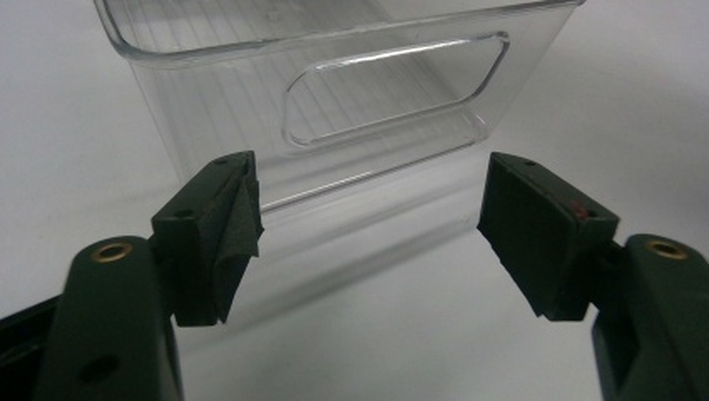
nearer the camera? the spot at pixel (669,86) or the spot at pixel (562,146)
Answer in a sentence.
From the camera's viewpoint, the closer of the spot at pixel (669,86) and the spot at pixel (562,146) is the spot at pixel (562,146).
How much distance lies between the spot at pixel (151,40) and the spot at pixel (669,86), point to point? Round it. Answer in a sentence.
The distance separating the spot at pixel (151,40) and the spot at pixel (669,86) is roughly 35 cm.
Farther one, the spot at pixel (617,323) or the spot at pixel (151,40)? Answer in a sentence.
Of the spot at pixel (617,323) and the spot at pixel (151,40), the one with the larger depth is the spot at pixel (151,40).
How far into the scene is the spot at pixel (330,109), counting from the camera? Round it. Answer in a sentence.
The spot at pixel (330,109) is at a depth of 19 cm.
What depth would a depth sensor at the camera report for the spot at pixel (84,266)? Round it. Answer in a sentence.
Along the camera's viewing axis, the spot at pixel (84,266) is 7 cm out.
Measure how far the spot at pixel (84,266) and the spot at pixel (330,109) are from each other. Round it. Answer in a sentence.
The distance separating the spot at pixel (84,266) and the spot at pixel (330,109) is roughly 14 cm.
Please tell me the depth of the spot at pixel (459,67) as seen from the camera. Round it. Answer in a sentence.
The distance from the camera to the spot at pixel (459,67) is 23 cm.
